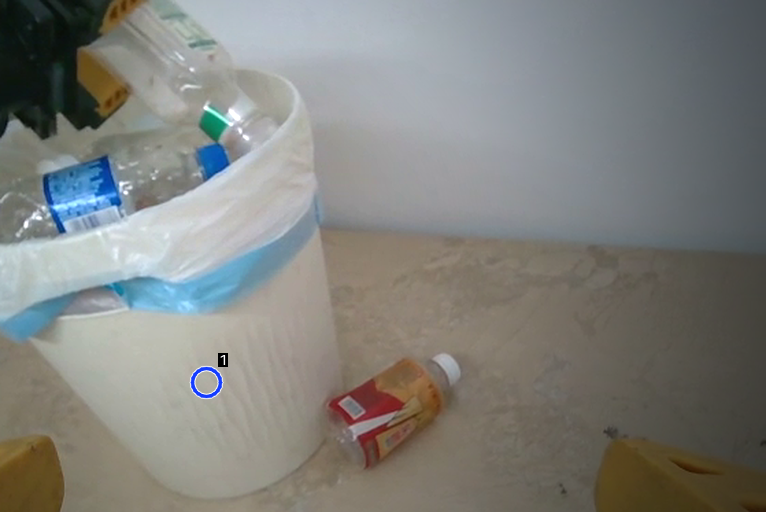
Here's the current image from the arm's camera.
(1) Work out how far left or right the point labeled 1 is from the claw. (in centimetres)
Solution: 8.5 to the left
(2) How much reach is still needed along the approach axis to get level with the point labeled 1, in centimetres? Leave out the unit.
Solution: 22.6
